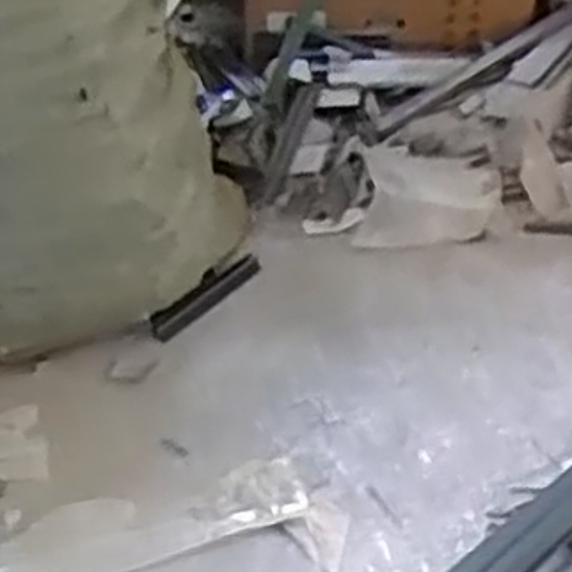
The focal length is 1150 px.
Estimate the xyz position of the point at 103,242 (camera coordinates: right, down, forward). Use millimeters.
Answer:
(-230, -55, 1447)

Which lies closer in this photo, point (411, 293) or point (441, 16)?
point (411, 293)

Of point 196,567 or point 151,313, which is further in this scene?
point 151,313

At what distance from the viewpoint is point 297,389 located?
155.7cm

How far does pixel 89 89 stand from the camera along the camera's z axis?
1.300 metres

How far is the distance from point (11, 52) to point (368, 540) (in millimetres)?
697

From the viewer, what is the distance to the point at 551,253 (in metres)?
1.751

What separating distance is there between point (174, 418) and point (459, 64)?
831mm

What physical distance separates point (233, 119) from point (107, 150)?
0.548 metres

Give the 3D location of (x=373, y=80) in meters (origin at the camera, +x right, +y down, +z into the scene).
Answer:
(0.147, -0.344, 1.958)

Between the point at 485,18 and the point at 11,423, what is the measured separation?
1.105 metres

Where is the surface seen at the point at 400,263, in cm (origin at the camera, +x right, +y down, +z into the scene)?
(17.1, -3.3, 174.2)

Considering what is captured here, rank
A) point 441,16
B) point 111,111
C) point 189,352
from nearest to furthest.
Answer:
point 111,111 → point 189,352 → point 441,16

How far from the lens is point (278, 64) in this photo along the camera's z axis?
1.989 meters

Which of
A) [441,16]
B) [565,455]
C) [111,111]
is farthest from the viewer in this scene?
[441,16]

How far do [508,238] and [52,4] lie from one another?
2.806ft

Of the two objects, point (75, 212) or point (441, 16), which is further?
point (441, 16)

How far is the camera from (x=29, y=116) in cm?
126.4

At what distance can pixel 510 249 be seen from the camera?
1.763 meters

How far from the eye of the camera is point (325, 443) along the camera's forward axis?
1.509 m

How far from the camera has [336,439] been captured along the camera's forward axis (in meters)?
1.516

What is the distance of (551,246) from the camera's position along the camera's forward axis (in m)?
1.764

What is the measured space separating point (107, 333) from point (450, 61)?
779mm
